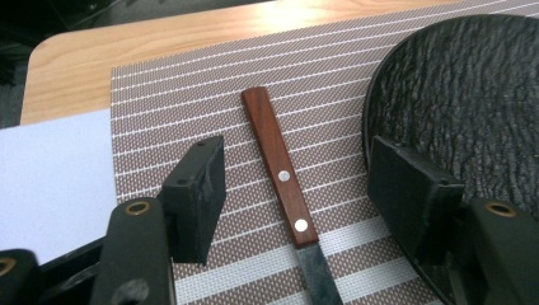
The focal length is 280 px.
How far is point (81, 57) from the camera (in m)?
0.22
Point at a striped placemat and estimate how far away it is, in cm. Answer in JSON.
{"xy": [177, 103], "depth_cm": 17.8}
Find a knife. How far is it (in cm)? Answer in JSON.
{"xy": [313, 266], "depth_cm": 13.4}
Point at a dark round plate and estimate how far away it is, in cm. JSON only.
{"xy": [451, 101], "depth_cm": 16.7}
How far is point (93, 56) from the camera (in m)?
0.22
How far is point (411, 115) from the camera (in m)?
0.16
